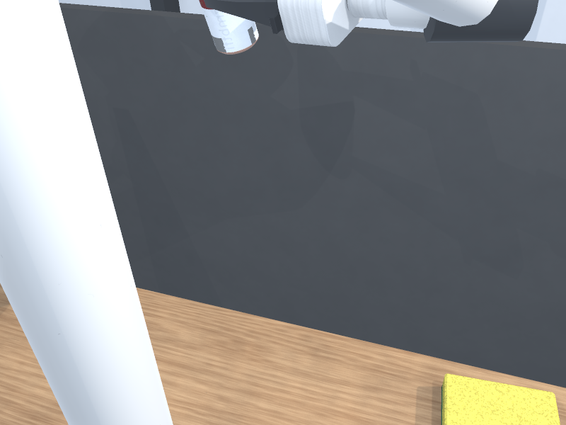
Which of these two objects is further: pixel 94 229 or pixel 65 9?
pixel 65 9

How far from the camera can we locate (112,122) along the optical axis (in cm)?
89.9

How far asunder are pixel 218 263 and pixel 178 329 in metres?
0.420

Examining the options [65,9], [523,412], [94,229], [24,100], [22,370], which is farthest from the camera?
[65,9]

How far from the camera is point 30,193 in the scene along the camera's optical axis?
0.610 feet

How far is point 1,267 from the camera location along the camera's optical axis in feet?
0.682

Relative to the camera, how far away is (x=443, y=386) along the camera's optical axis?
53.1cm

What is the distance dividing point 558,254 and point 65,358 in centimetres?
74.6

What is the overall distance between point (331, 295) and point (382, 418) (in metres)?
0.470

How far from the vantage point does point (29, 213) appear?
0.190m

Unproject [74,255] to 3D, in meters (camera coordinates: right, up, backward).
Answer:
(-0.082, -0.017, -0.208)

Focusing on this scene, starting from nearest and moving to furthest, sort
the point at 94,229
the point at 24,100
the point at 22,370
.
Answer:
the point at 24,100 < the point at 94,229 < the point at 22,370

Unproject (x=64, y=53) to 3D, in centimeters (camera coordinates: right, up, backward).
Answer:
(-7.4, 5.4, -17.9)

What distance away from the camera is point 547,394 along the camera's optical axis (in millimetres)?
513

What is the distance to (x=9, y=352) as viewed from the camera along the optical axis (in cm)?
60.0

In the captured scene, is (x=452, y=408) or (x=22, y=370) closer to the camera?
(x=452, y=408)

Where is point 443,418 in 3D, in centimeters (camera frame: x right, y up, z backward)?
(15.3, -19.6, -50.3)

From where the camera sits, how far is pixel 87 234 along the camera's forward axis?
8.22 inches

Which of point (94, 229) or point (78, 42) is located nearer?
point (94, 229)

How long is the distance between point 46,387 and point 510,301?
0.695m

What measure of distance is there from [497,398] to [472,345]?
18.45 inches

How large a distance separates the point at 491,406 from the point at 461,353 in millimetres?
497

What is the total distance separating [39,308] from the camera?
218 millimetres
